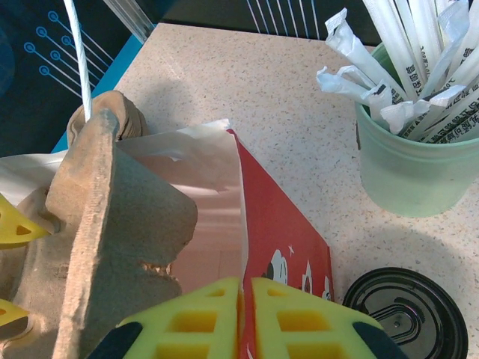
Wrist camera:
In photo terms, if a rope tied to the lid seen at 420,317 is pulled rightwards, does the lid seen at 420,317 move away from the centre or toward the centre? Answer: away from the centre
Would a gripper nudging the lid seen at 420,317 straight to the image's vertical midline push it right or left? Answer: left
